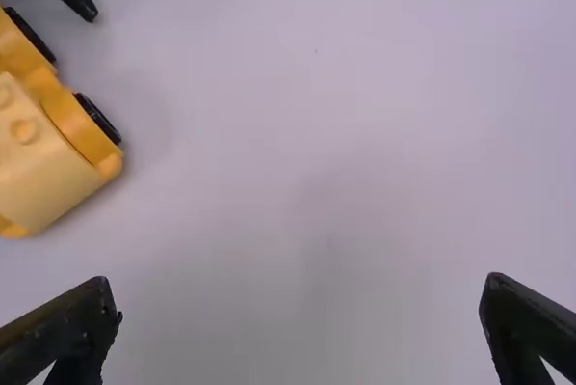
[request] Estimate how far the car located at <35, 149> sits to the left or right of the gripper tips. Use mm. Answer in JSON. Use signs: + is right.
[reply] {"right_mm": -93}
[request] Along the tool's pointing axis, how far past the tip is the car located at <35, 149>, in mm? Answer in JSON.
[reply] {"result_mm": 50}
